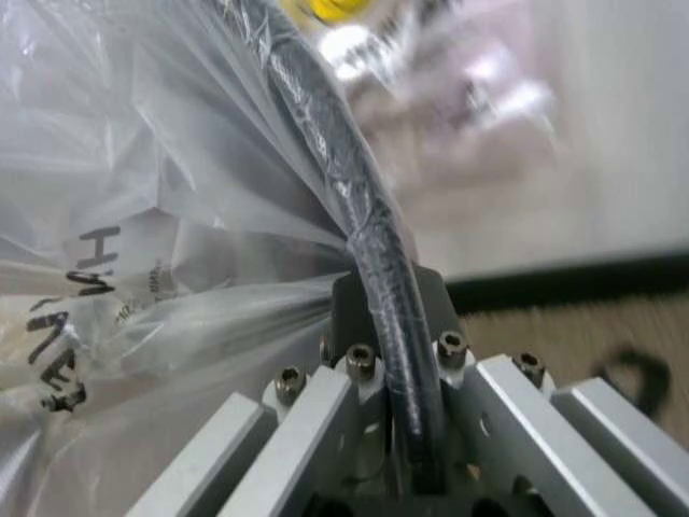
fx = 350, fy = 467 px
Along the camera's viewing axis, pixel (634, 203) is fourteen inches out.
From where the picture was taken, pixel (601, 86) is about thirteen inches away.
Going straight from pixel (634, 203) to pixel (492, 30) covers nine inches.
